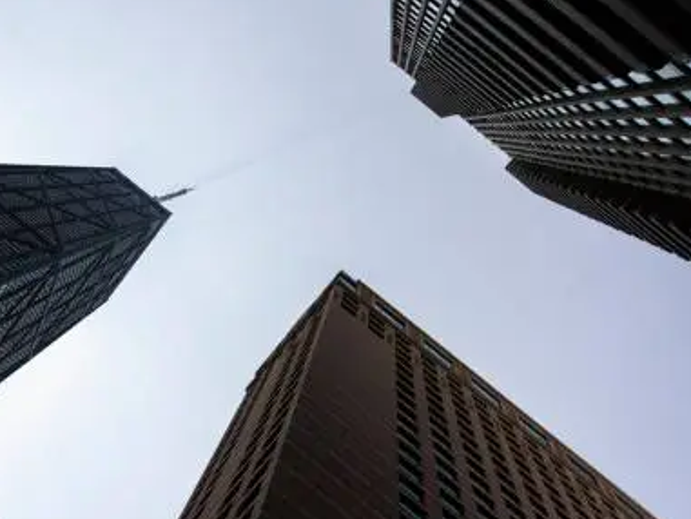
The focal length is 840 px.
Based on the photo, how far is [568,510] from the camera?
209 ft

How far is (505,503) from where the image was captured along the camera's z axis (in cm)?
5295

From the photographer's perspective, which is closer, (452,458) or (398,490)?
(398,490)

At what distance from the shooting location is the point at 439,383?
229 ft

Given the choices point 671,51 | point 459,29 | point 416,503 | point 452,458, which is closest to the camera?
point 671,51

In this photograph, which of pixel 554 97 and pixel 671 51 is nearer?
pixel 671 51

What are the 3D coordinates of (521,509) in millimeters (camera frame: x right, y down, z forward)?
(11144, 15918, 54437)

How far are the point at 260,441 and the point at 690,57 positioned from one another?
26.4m

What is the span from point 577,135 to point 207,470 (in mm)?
36707

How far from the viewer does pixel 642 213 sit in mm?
65043

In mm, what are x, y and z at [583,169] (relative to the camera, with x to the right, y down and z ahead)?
(21695, -8234, 79073)

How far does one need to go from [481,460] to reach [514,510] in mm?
5198

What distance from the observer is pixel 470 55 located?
6873 cm

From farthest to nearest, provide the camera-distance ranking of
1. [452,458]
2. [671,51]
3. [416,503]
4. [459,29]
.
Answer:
[459,29]
[452,458]
[416,503]
[671,51]

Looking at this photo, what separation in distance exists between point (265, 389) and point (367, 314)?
16.3 m

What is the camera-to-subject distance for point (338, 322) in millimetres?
64991

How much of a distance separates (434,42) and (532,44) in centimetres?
2783

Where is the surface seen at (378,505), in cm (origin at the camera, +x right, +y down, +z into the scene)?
(141, 1086, 3713)

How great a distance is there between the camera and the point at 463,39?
217 feet

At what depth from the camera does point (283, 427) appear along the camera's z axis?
3989 centimetres

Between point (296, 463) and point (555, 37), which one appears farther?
point (555, 37)

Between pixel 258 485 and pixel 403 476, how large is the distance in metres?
10.5

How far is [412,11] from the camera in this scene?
257 feet
